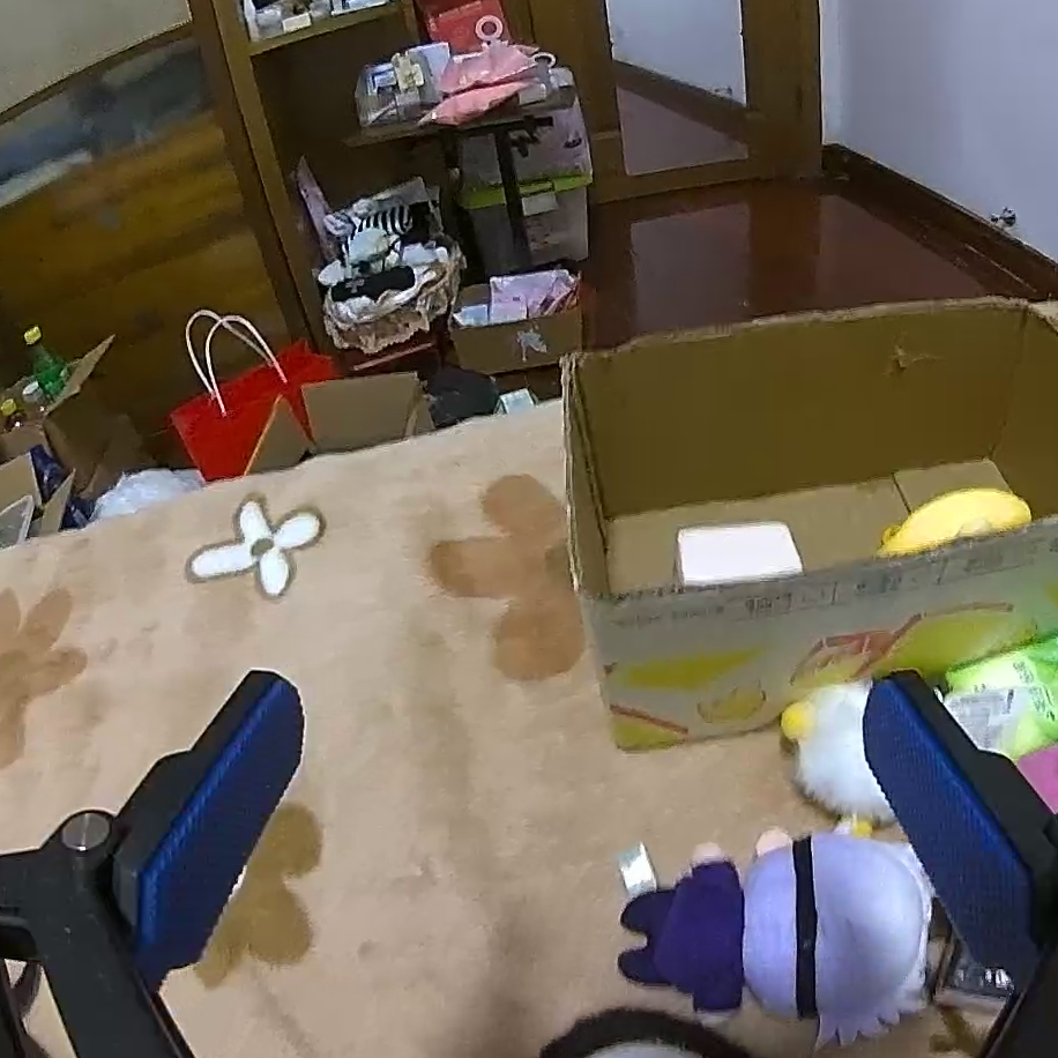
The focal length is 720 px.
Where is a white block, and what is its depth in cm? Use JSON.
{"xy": [739, 553], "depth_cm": 29.3}
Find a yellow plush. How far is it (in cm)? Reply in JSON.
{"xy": [953, 519], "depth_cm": 25.1}
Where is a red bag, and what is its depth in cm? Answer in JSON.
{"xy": [243, 418], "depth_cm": 82.4}
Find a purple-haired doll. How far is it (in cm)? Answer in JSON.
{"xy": [809, 926], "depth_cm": 18.2}
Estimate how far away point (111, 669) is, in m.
0.351
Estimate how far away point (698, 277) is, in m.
1.612
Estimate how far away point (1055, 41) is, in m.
1.022
